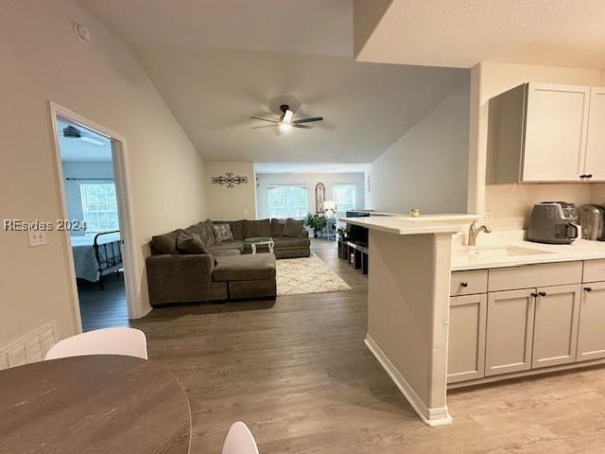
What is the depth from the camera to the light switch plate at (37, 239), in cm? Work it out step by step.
Edge pixels: (27, 238), (46, 238)
Actual size across the line of sight ≈ 12.3 cm
Size in the image = 46 − 27 = 19 px
Focal length ≈ 270 px
Distance from the camera = focal length × actual size ÷ size in the image = 270 × 12.3 ÷ 19 = 174.8 cm
